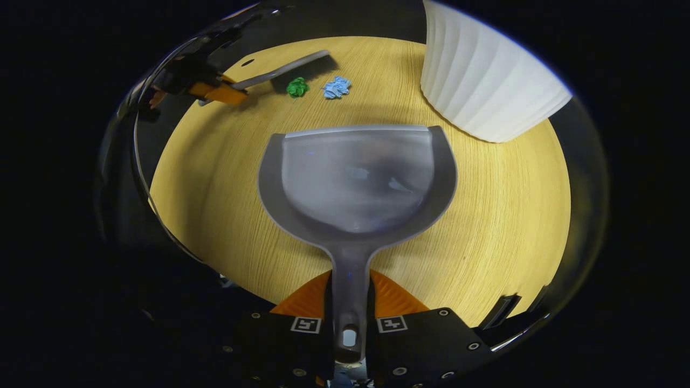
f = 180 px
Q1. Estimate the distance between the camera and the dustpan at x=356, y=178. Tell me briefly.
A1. Approximately 0.186 meters.

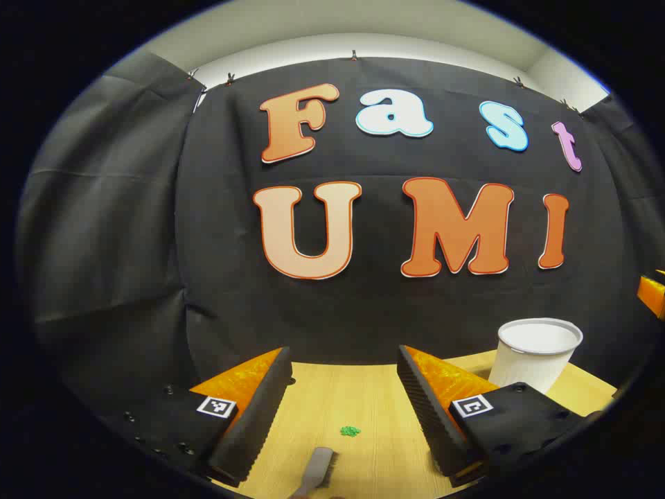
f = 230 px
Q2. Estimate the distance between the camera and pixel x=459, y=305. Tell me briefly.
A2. Approximately 0.620 meters.

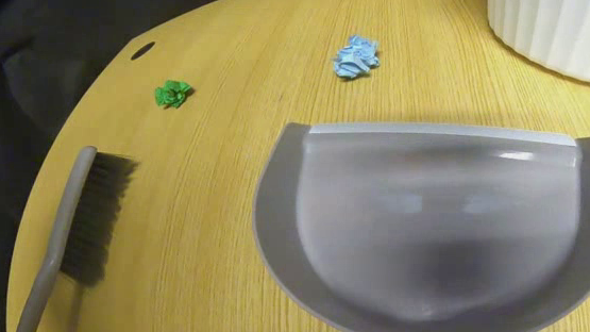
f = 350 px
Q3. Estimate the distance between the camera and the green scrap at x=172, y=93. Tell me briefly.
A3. Approximately 0.372 meters.

